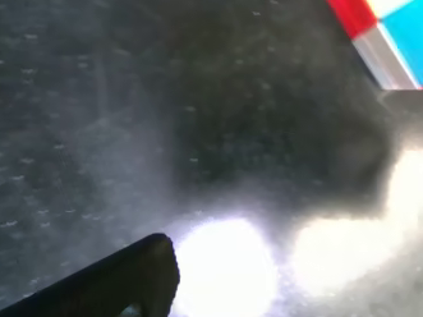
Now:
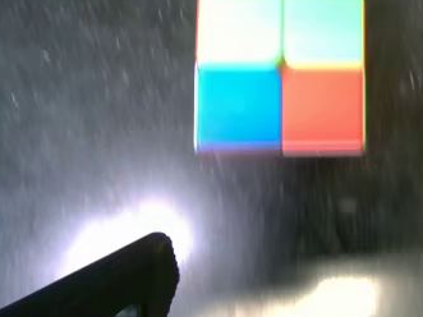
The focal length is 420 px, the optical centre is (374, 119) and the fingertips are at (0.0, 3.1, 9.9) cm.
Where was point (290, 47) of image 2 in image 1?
out of view
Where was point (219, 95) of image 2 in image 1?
[414, 34]
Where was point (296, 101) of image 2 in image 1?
out of view
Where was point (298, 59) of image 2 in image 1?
out of view
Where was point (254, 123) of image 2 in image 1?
out of view
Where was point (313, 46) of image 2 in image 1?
out of view
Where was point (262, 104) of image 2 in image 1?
out of view
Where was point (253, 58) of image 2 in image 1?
out of view
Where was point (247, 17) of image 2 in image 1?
out of view
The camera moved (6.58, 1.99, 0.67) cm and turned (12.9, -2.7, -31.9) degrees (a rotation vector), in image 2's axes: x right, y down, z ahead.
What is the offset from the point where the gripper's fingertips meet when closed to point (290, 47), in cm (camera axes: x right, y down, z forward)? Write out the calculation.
Match in image 1: out of view, so can't triangulate
Estimated depth: about 12.4 cm
Right of the camera = (x - centre x) * depth / focal length = (290 - 374) * 12.4 / 420 = -2.5 cm
Down from the camera = (y - centre y) * depth / focal length = (47 - 119) * 12.4 / 420 = -2.1 cm
From the fingertips = (right, down, depth) - fingertips = (-2.5, -2.1, 12.4) - (0.0, 3.1, 9.9) = (-2.5, -5.2, 2.5) cm
Is that point where the fingertips would close? no
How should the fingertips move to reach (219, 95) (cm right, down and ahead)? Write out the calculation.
Match in image 1: (414, 34)
Lens distortion: small
Without the rotation = (414, 34) rotated by (-12.9, 2.7, 31.9) degrees = (446, 164)
Parallax in x = 446 - 219 = 227 px
Pixels from centre = 446 - 374 = 72 px
Depth = (focal length * move right - pixels from centre * move ahead) / parallax = (420 * 6.58 - 72 * 0.67) / 227 = (2763.6 - 48.24) / 227 = 2715.36 / 227 = 12.0 cm
Right of the camera = (x - centre x) * depth / focal length = (219 - 374) * 12.0 / 420 = -4.4 cm
Down from the camera = (y - centre y) * depth / focal length = (95 - 119) * 12.0 / 420 = -0.7 cm
From the fingertips = (right, down, depth) - fingertips = (-4.4, -0.7, 12.0) - (0.0, 3.1, 9.9) = (-4.4, -3.8, 2.1) cm
Is that point where the fingertips would close? no
